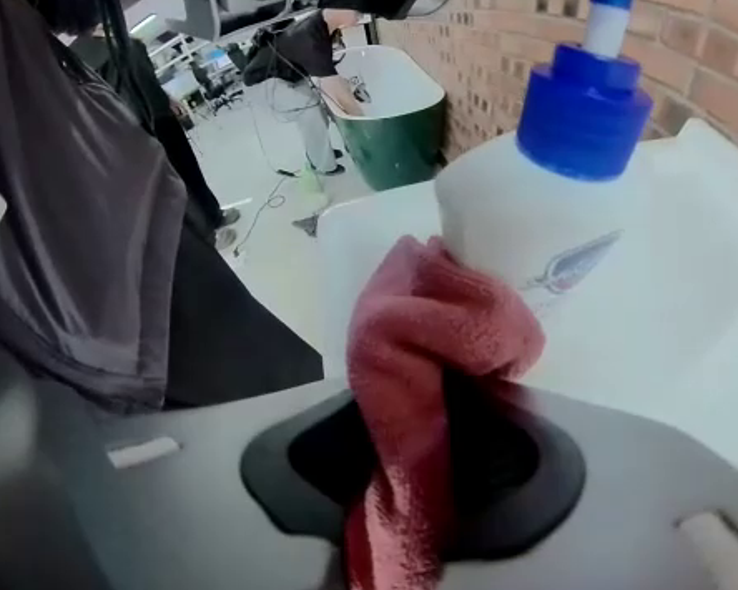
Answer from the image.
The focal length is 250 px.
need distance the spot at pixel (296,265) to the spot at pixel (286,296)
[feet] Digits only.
0.6
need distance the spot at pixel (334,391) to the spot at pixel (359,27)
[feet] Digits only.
11.7
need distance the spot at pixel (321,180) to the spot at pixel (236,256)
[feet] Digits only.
2.5
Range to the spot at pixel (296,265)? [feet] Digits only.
4.7
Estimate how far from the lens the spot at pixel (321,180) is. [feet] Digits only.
5.4
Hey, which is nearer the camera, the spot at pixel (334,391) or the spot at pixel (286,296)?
spot at pixel (334,391)
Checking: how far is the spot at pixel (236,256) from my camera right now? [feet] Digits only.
5.3
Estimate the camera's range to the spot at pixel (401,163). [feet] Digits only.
3.8
